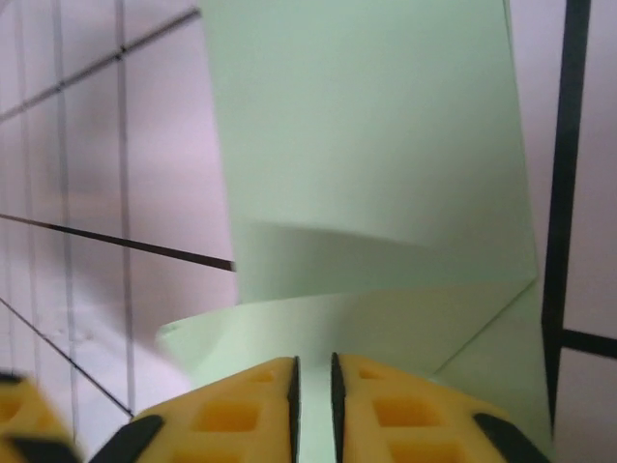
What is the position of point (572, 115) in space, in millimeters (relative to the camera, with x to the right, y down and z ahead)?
(51, -22, 73)

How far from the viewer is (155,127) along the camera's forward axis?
7.07 inches

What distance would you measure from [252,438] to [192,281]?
117 millimetres

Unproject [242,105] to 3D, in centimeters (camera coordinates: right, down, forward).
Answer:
(-2.4, -4.5, 13.7)

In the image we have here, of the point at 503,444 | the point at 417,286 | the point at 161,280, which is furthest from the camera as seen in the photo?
the point at 161,280

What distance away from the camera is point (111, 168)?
216mm

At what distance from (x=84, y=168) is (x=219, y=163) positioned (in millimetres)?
145

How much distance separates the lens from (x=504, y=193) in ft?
0.27

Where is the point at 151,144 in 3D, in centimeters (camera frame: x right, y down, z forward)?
(-7.6, -4.2, 18.3)

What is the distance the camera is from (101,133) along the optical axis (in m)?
0.22

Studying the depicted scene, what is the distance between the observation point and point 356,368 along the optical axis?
0.264 ft

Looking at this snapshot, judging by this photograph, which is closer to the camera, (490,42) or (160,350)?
(490,42)

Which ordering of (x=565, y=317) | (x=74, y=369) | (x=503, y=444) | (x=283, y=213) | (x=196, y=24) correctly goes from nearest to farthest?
(x=503, y=444)
(x=565, y=317)
(x=283, y=213)
(x=196, y=24)
(x=74, y=369)

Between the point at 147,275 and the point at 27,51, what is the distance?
0.836 ft

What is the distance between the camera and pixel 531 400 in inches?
3.17

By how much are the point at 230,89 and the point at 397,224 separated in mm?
84

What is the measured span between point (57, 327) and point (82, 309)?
66 millimetres

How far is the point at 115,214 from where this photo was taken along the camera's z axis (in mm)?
216

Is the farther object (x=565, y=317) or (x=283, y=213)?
(x=283, y=213)

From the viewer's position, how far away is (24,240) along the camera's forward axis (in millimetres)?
358

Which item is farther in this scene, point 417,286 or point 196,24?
point 196,24

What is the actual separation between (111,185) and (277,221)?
0.449 feet

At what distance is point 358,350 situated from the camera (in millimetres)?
110
